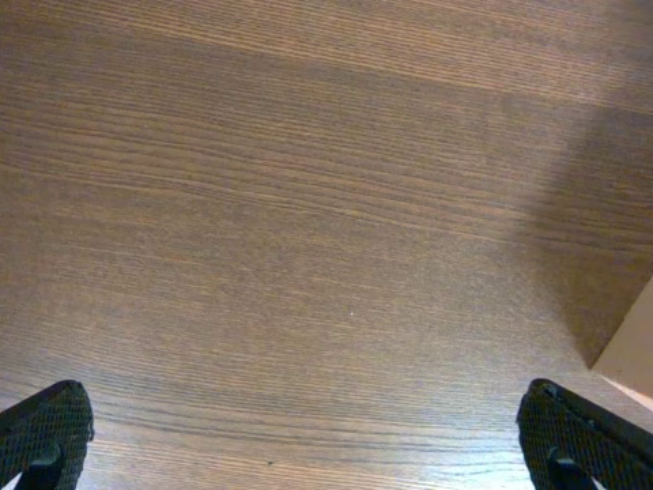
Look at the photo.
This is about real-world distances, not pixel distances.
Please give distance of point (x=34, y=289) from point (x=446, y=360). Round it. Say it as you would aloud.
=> twenty-nine centimetres
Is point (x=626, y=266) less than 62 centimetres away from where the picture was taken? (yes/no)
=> yes
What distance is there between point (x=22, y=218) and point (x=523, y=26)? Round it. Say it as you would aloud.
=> thirty-seven centimetres
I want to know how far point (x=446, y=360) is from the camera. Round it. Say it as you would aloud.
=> thirty-two centimetres
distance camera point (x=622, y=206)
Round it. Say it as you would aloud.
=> thirty-two centimetres
